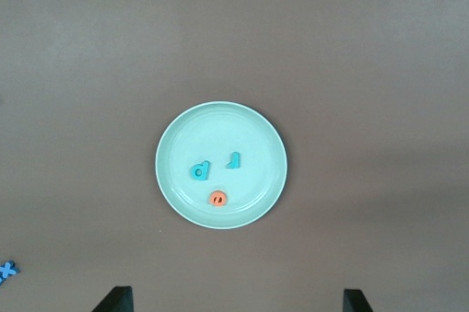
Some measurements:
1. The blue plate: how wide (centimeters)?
~19.8 cm
